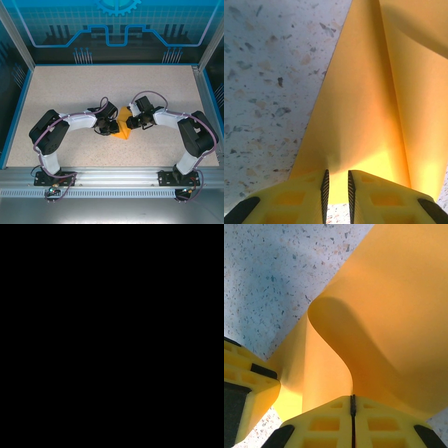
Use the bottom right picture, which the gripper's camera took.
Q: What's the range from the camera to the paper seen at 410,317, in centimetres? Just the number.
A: 9.6
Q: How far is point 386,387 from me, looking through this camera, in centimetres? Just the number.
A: 10.3
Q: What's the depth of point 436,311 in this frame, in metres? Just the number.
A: 0.090
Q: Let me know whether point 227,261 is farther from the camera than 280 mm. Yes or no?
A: no
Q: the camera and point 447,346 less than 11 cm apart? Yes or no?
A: yes
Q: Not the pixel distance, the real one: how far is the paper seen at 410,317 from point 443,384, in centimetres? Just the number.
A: 3.8
